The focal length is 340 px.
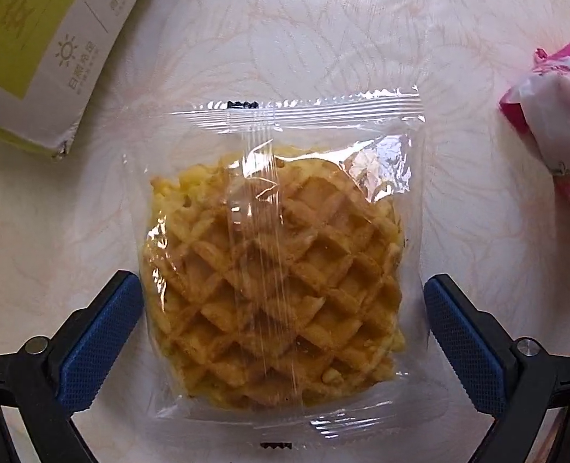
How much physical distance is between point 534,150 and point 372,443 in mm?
133

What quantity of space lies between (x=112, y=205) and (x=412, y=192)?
0.100 m

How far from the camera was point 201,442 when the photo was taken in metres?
0.100

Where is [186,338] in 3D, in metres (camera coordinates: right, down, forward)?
(-0.026, 0.029, 0.084)

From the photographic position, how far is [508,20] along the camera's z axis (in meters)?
0.116

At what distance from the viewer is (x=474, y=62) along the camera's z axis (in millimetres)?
111

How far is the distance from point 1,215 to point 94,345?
0.077 metres

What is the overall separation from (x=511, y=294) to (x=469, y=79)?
87 millimetres

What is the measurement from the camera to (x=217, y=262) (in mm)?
83

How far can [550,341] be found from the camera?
0.357 ft

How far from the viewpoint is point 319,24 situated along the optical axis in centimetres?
10.6

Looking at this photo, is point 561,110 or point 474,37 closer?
point 561,110

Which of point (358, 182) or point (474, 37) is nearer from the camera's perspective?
point (358, 182)

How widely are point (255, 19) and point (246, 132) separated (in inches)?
1.79

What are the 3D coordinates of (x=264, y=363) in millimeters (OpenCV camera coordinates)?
(-5, 34, 82)

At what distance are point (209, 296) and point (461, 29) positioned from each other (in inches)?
5.66

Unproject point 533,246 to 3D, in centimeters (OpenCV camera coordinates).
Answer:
(10.0, 1.0, 10.9)

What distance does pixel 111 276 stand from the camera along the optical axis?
0.331 ft

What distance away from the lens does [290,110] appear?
10.4cm

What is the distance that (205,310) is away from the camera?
0.083 meters
